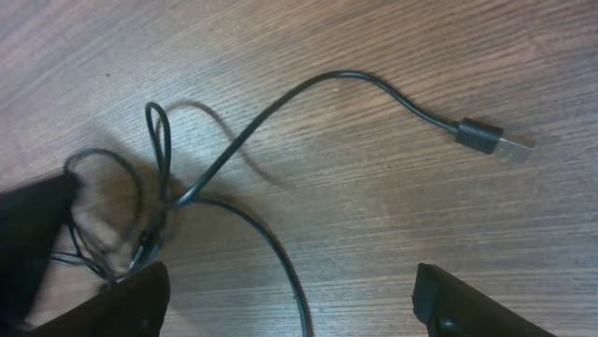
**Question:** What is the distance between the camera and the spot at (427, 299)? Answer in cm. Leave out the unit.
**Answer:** 8.9

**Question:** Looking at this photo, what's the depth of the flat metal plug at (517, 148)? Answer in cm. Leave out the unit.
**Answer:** 13.5

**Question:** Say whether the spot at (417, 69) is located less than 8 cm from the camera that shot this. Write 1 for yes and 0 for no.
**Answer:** 0

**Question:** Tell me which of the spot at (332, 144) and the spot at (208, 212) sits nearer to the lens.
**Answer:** spot at (332, 144)

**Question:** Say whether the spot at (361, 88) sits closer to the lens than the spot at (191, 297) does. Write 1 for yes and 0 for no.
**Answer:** 1

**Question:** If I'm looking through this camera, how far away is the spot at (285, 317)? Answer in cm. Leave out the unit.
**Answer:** 18.8

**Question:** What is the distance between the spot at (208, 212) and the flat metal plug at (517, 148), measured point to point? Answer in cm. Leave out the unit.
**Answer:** 17.3

